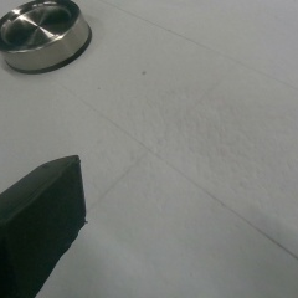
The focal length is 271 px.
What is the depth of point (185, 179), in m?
0.152
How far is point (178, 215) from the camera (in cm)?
14.1
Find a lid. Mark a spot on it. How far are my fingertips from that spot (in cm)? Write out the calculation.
Where the fingertips would meet: at (211, 164), depth: about 11.2 cm
Lid: at (41, 35), depth: about 20.6 cm
Forward = object depth - fingertip depth = 20.6 - 11.2 = 9.4 cm
Right of the fingertips: about -12.4 cm
Down from the fingertips: about -9.4 cm
Straight-line distance = sqrt(forward^2 + right^2 + down^2) = sqrt(9.4^2 + (-12.4)^2 + (-9.4)^2) = 18.2 cm
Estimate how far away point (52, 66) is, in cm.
21.3
